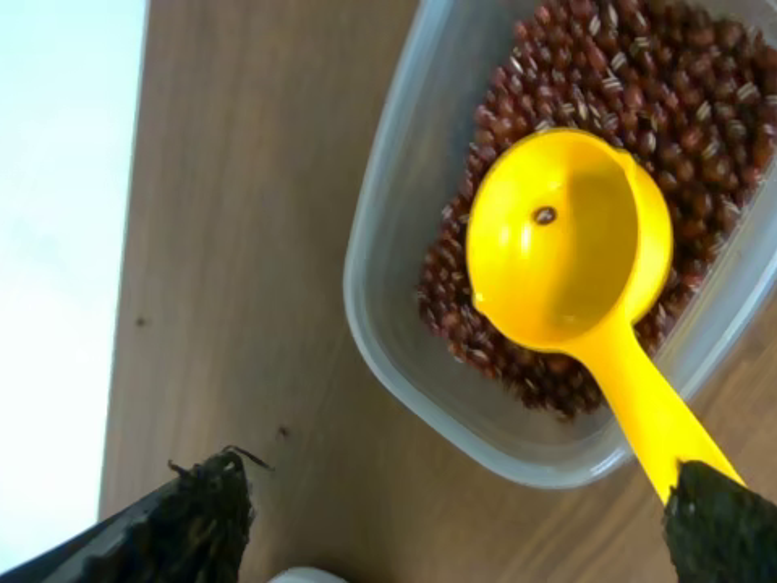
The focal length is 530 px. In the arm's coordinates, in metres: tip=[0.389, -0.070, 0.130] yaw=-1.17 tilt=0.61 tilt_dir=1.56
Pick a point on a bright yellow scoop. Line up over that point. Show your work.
Bright yellow scoop: pixel (568, 237)
Spot straight below the gripper: (586, 379)
Offset right in the picture ~ -0.020 m
Offset up in the picture ~ 0.036 m
Picture right, in the arm's axes = (cos(yaw), sin(yaw)) = (cos(-1.17), sin(-1.17)) = (0.390, -0.921)
Picture up, in the arm's axes = (-sin(yaw), cos(yaw)) = (0.921, 0.390)
Move = offset right * picture right + offset up * picture up = -0.020 * (0.390, -0.921) + 0.036 * (0.921, 0.390) = (0.025, 0.032) m
Goal = tip + move = (0.389, -0.070) + (0.025, 0.032) = (0.414, -0.038) m
Length of the move = sqrt(0.025**2 + 0.032**2) = 0.041 m
Already lined up (within 0.02 m)? 0.041 >= 0.02, so no
